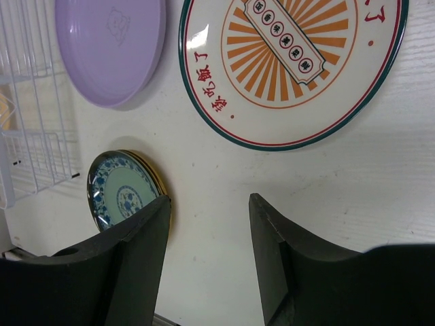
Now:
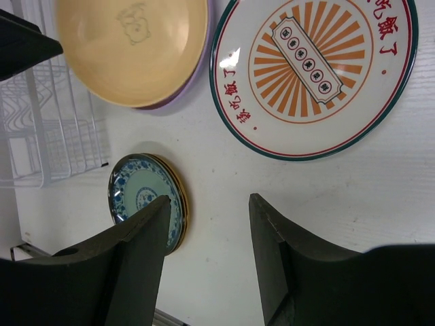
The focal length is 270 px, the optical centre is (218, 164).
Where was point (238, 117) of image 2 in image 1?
[213, 105]
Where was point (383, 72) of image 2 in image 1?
[370, 43]
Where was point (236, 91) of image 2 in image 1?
[209, 76]
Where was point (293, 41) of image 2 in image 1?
[268, 15]
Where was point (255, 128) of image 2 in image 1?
[232, 117]
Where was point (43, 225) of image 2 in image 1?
[31, 229]
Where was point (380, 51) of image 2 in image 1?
[366, 18]
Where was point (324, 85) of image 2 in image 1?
[305, 64]
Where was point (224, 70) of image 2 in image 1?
[195, 53]
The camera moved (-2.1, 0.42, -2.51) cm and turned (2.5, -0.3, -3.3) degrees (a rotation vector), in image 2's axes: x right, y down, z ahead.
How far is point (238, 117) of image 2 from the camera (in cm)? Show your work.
Same point in image 1: (213, 105)
Lens distortion: small
Corrected for the turn = (213, 105) rotated by (-2.5, 0.3, 3.3) degrees = (217, 117)
Disparity in x = 217 − 238 = -21 px
Pixels from centre = 217 − 218 = -1 px
Depth = (focal length × move right − pixels from centre × move ahead) / disparity = (270 × (-2.1) − (-1) × (-2.51)) / (-21) = (-567 − 2.51) / (-21) = -569.51 / (-21) = 27.1 cm
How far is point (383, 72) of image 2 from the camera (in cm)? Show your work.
Same point in image 1: (370, 43)
Lens distortion: small
Corrected for the turn = (370, 43) rotated by (-2.5, 0.3, 3.3) degrees = (375, 65)
Disparity in x = 375 − 383 = -8 px, too small to triangulate
Depth ≈ 20.4 cm
